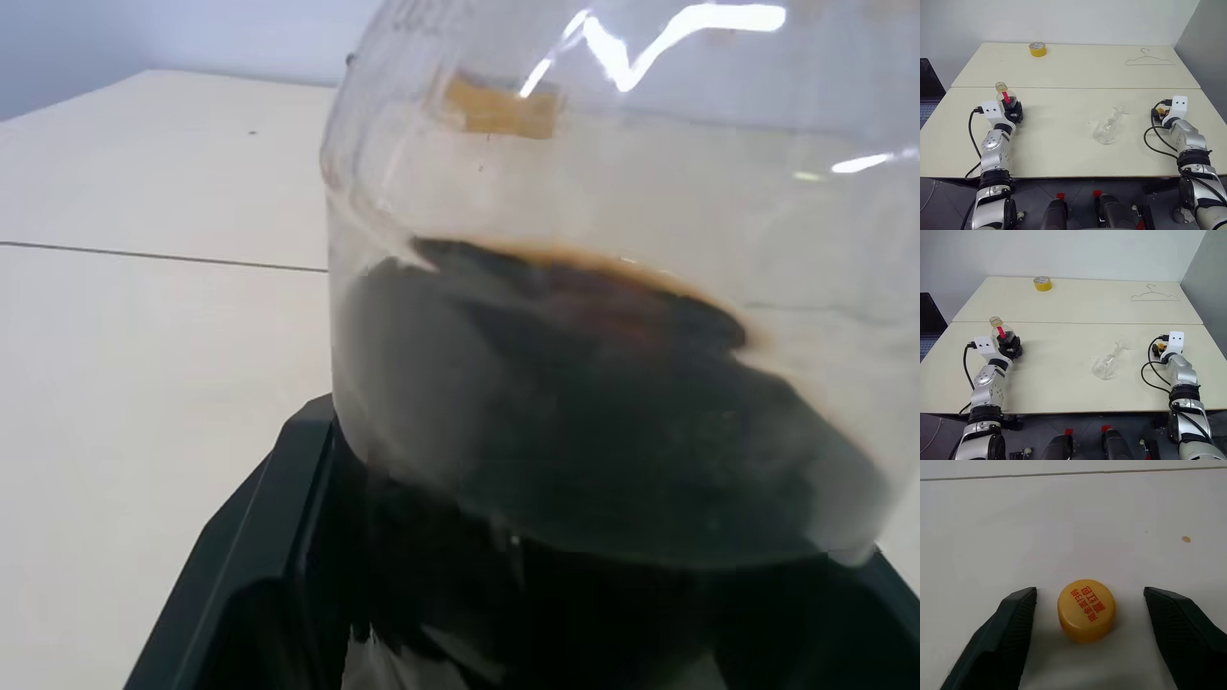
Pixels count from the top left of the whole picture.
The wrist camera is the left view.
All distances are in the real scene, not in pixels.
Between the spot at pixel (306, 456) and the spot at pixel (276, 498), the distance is 0.7 cm.
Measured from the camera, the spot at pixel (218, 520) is 6.3 cm away.
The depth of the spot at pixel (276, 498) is 6.3 cm.
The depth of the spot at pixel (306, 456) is 6.8 cm.
